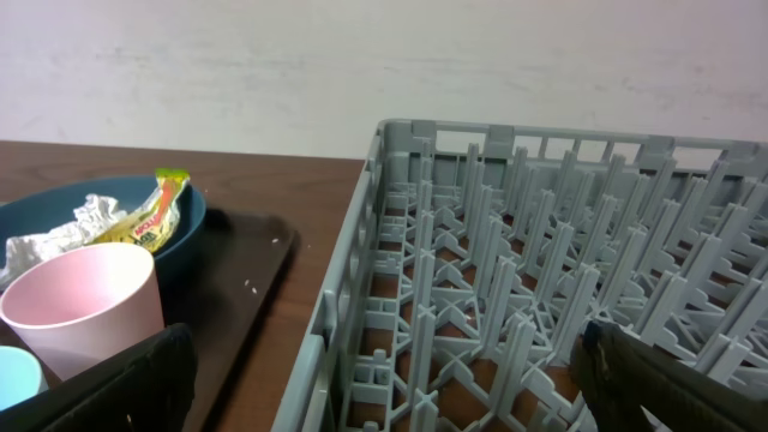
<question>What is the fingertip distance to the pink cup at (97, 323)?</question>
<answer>7.6 inches</answer>
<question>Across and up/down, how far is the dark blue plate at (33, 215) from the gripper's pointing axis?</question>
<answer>13.4 inches left, then 3.4 inches down</answer>
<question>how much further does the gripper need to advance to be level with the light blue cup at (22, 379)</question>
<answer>2.3 inches</answer>
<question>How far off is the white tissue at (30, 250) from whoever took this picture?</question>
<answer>12.9 inches</answer>
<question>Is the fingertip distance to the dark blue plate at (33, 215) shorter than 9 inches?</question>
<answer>nope</answer>
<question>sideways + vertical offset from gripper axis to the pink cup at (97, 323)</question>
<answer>6.1 inches left, then 2.7 inches down</answer>
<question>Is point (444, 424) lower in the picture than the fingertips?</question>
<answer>yep</answer>
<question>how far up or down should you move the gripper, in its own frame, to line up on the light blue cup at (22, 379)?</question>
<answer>2.9 inches down</answer>
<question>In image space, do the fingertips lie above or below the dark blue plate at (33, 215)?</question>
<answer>below</answer>
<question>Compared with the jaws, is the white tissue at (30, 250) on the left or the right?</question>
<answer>left</answer>
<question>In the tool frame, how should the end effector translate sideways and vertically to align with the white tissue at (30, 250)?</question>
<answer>11.8 inches left, then 3.6 inches down</answer>
